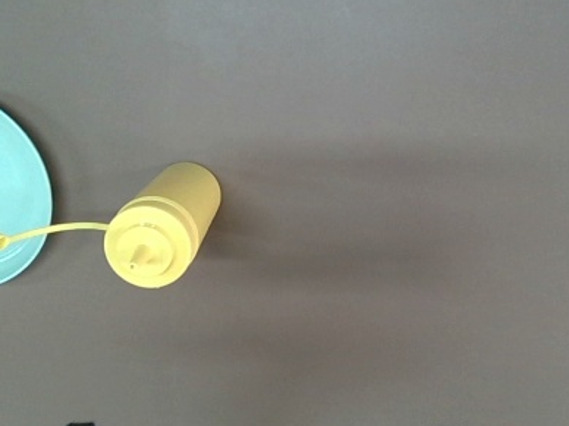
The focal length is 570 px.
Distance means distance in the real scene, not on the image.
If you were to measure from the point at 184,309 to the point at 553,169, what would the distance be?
394mm

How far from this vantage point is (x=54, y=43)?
0.525 metres

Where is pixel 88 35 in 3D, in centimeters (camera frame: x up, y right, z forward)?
(16.0, -17.6, 52.2)

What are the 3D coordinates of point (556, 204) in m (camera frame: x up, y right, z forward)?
(0.009, 0.266, 0.543)

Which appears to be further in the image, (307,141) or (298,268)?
(298,268)

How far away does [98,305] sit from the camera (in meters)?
0.596

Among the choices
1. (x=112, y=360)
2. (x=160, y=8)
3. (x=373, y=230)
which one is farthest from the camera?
(x=112, y=360)

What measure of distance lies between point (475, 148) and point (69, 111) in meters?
0.383

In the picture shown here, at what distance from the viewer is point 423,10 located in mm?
501

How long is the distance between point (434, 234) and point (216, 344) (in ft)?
0.837

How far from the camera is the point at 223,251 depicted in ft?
1.878

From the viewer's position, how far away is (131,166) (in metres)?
0.553

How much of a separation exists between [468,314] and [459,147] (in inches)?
6.92

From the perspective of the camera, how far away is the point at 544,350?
58.7 centimetres

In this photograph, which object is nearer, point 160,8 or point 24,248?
point 160,8

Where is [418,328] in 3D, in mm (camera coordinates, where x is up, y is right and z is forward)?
(-122, 141, 586)

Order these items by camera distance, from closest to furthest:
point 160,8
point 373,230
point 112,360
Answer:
point 160,8 < point 373,230 < point 112,360

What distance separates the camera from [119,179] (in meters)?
0.557

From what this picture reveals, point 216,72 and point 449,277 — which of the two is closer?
point 216,72

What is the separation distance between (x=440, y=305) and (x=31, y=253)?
1.349 feet

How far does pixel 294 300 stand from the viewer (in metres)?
0.584

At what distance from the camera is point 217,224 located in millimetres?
566

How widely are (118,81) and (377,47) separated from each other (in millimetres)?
239
